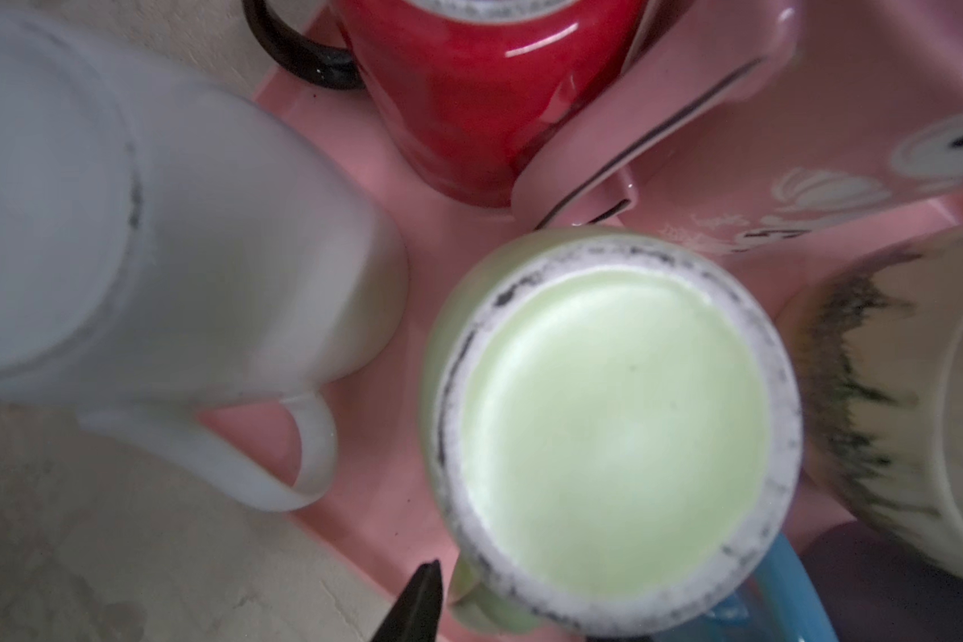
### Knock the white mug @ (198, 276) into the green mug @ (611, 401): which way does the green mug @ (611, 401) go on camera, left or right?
right

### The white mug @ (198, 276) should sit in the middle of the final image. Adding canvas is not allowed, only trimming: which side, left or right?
right

